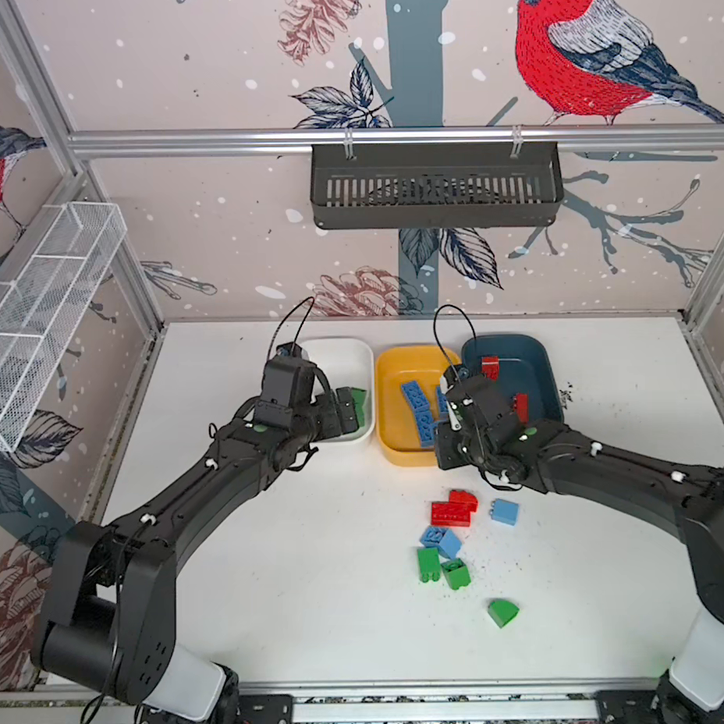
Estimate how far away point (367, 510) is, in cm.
95.2
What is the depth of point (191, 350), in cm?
118.6
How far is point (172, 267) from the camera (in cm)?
118.0
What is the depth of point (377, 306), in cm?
125.7
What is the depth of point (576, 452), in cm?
61.3
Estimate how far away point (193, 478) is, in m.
0.552
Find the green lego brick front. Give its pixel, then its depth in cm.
(429, 561), 86.9 cm
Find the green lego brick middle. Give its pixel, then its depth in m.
(456, 575), 0.858 m
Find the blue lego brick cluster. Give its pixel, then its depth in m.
(444, 539), 0.876 m
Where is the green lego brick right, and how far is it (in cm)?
(503, 612), 82.1 cm
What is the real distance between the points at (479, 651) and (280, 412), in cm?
45.5
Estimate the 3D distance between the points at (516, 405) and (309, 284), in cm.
50.9
